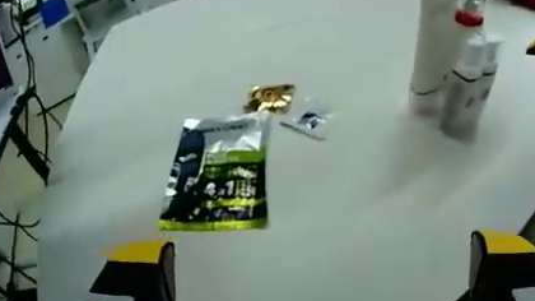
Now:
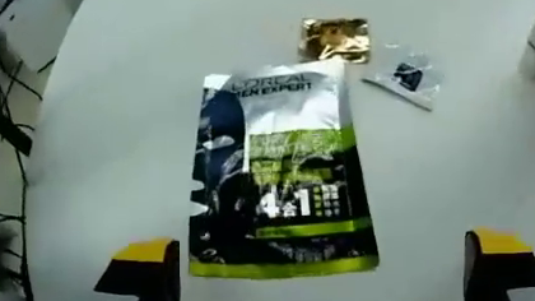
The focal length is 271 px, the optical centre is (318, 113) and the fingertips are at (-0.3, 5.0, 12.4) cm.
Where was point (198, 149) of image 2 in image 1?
[174, 163]
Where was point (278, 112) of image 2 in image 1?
[224, 141]
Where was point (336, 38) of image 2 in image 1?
[270, 98]
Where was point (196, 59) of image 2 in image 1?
[179, 107]
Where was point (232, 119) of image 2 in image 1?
[197, 145]
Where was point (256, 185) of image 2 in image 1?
[206, 179]
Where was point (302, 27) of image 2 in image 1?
[250, 91]
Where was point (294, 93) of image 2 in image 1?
[236, 131]
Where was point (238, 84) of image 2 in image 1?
[204, 126]
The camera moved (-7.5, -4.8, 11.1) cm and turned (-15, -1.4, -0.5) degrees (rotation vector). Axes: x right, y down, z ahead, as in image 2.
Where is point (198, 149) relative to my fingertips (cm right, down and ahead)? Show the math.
Same point in image 1: (174, 163)
Lens distortion: too large to triangulate
Depth by eye ≈ 18.6 cm
Right of the camera ≈ -8.9 cm
Down from the camera ≈ 2.7 cm
Offset = (right, down, depth) - fingertips = (-8.9, 2.7, 18.6) - (-0.3, 5.0, 12.4) = (-8.6, -2.3, 6.2) cm
Would closing now pinch that exact spot? no
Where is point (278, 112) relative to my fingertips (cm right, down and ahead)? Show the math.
Same point in image 1: (224, 141)
Lens distortion: too large to triangulate
Depth by eye ≈ 19.9 cm
Right of the camera = (x - centre x) * depth / focal length = (278 - 318) * 19.9 / 271 = -2.9 cm
Down from the camera = (y - centre y) * depth / focal length = (112 - 113) * 19.9 / 271 = -0.1 cm
Offset = (right, down, depth) - fingertips = (-2.9, -0.1, 19.9) - (-0.3, 5.0, 12.4) = (-2.6, -5.1, 7.5) cm
Would closing now pinch that exact spot? no
